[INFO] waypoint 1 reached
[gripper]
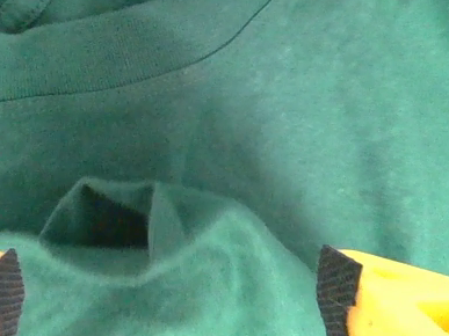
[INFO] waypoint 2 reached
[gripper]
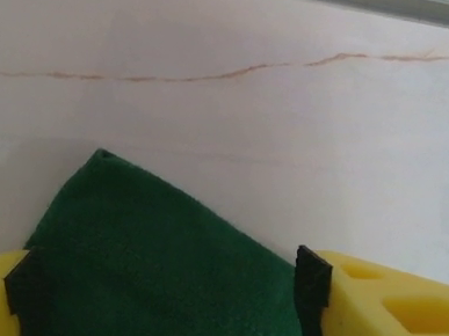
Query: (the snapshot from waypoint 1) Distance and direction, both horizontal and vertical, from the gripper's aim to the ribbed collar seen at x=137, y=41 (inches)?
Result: left: 0.4, up: 0.8
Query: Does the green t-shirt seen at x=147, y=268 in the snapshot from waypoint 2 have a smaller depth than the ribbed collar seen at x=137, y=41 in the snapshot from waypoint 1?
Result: Yes
